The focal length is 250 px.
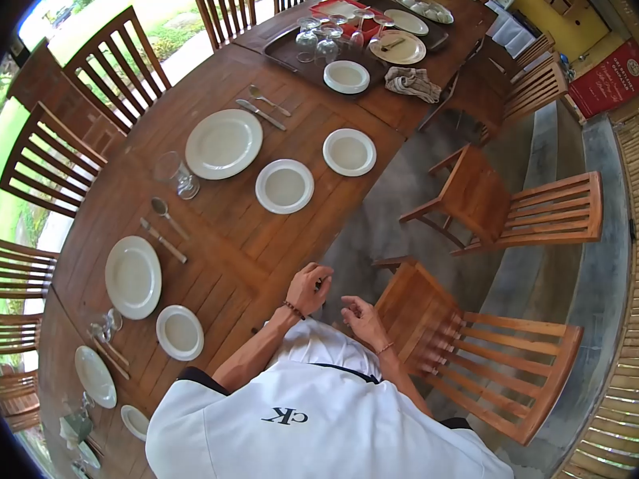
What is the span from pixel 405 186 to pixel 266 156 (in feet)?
3.44

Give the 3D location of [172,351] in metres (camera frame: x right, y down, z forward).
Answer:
(-0.402, 0.301, 0.528)

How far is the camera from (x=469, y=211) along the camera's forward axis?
0.97 metres

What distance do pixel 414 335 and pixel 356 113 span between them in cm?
84.2

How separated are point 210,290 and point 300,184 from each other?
352 mm

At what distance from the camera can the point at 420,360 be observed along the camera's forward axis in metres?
0.90

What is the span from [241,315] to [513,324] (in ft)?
2.82

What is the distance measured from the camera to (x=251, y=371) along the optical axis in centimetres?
40.5

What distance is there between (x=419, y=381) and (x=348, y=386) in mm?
939

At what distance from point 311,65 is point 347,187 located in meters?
0.48

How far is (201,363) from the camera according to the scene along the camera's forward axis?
0.53 metres

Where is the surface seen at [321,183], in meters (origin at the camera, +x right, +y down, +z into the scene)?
(0.003, -0.148, 0.636)

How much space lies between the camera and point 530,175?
1419mm

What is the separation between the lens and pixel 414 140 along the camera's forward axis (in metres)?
1.47

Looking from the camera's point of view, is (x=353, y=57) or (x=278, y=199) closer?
(x=278, y=199)

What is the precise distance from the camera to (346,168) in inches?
24.94

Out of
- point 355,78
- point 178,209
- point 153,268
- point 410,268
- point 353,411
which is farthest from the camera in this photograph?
point 410,268

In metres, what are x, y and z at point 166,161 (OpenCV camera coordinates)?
(-0.440, -0.220, 0.575)

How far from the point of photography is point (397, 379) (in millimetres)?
426

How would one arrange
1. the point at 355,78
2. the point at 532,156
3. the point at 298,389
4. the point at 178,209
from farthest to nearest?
the point at 532,156, the point at 355,78, the point at 178,209, the point at 298,389

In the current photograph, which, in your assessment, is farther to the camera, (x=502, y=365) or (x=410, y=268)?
(x=410, y=268)

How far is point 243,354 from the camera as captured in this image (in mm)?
418

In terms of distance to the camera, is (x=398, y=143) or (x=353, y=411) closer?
(x=353, y=411)
